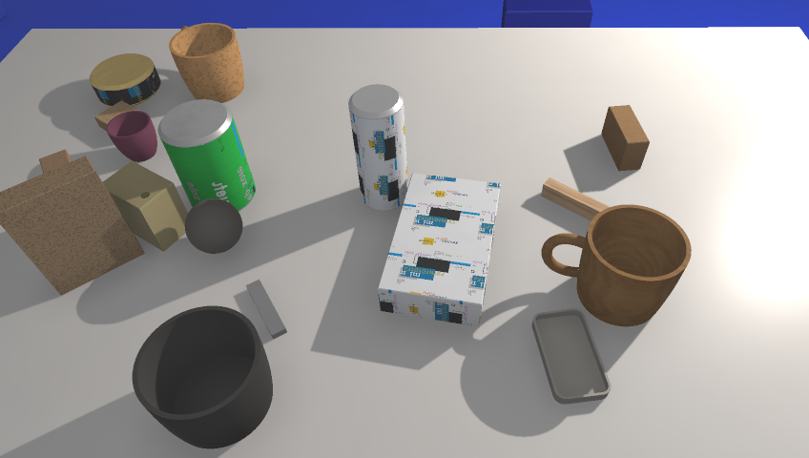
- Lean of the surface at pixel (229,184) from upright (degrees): 0
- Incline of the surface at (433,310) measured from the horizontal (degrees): 90
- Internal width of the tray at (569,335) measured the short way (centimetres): 4
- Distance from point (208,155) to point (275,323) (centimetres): 18
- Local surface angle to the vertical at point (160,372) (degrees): 3
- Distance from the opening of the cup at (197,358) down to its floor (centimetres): 7
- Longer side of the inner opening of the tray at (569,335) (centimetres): 8
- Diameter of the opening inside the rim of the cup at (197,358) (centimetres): 9
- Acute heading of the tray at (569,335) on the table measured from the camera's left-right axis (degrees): 83
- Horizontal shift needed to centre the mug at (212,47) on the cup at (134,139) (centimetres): 15
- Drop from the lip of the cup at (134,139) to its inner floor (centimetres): 4
